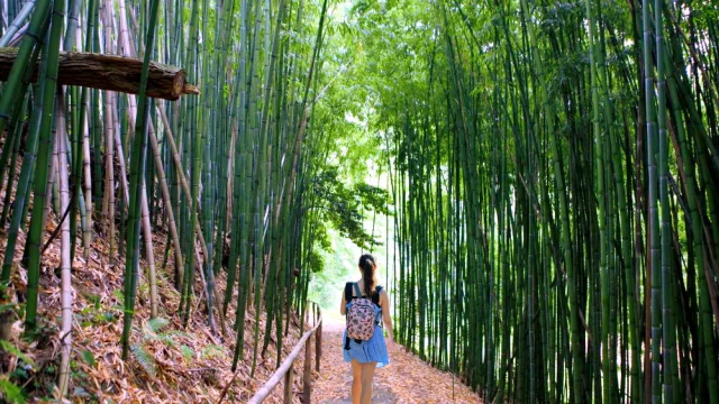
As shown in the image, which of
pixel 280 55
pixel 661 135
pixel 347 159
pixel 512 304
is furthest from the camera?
pixel 347 159

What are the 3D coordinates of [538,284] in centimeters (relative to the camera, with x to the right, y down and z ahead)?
(94, 43, 298)

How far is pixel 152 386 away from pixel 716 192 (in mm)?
1962

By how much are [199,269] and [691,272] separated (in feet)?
7.19

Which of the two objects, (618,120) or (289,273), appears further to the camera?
(289,273)

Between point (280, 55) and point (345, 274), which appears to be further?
point (345, 274)

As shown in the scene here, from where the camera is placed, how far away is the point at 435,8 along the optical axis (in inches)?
168

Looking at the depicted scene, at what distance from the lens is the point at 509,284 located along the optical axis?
3.87 meters

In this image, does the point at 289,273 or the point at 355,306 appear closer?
the point at 355,306

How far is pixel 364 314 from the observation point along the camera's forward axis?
285 centimetres

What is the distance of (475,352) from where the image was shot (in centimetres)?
414

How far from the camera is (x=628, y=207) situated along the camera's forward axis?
2752mm

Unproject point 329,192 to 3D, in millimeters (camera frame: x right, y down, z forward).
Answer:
(-390, -125, 7438)

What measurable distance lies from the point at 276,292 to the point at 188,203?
87cm

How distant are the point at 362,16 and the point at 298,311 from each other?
131 inches

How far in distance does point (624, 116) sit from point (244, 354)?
7.15 feet

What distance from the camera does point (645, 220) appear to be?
220 centimetres

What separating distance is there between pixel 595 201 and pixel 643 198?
1.69 feet

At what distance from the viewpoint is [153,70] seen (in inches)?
58.7

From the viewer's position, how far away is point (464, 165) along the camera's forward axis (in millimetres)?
3955

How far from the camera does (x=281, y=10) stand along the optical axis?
7.56ft

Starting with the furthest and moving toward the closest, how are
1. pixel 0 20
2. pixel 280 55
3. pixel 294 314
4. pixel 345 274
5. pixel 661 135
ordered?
pixel 345 274 > pixel 294 314 > pixel 280 55 > pixel 0 20 > pixel 661 135

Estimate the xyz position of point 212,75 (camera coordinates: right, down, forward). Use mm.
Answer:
(-695, -599, 2695)
